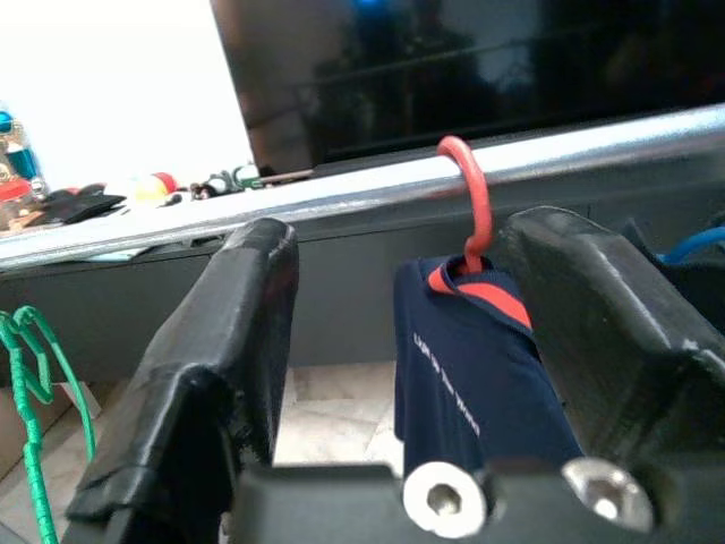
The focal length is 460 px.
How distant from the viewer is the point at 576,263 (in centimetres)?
7.1

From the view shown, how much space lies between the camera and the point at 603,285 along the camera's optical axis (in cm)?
6.5

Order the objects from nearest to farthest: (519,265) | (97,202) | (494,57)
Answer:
(519,265) → (494,57) → (97,202)

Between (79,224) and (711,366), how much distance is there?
26.0 cm

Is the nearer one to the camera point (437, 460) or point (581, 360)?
point (581, 360)

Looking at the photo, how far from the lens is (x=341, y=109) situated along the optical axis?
95.3 cm

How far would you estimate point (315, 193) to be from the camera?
0.206 meters

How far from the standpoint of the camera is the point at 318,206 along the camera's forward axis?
0.677 ft

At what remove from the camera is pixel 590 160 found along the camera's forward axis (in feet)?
0.612

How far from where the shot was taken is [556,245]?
76mm

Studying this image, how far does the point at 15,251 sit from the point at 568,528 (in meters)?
0.277

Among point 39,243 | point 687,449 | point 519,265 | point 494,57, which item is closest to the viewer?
point 687,449

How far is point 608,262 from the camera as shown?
0.223 feet

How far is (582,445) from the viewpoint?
76 millimetres

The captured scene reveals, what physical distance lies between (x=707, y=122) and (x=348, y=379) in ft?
2.995

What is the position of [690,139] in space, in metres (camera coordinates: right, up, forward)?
(0.131, 0.050, 0.182)

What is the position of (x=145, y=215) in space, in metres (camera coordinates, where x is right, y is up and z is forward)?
(-0.108, 0.024, 0.224)

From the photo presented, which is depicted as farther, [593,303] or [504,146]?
[504,146]

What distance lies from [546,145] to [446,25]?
78.4 cm

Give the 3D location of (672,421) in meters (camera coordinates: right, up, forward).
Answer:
(0.041, -0.021, 0.060)

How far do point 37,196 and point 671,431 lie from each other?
161.3 cm

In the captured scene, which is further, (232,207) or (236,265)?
(232,207)

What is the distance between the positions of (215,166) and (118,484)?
131.4 cm
